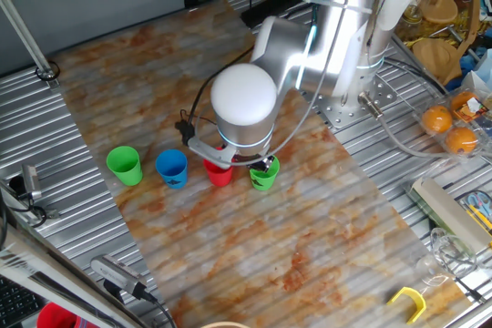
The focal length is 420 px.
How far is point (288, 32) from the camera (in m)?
0.65
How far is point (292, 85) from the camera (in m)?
0.65
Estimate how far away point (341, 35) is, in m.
0.63
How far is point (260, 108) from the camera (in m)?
0.57
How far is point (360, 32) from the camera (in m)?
0.63
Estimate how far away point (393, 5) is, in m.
0.89
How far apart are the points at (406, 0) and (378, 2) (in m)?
0.07
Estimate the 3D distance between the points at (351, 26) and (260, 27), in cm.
13.8
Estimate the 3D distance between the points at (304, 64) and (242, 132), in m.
0.14
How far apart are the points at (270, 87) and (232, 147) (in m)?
0.19
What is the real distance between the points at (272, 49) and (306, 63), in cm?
5.7
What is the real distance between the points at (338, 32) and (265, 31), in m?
0.11
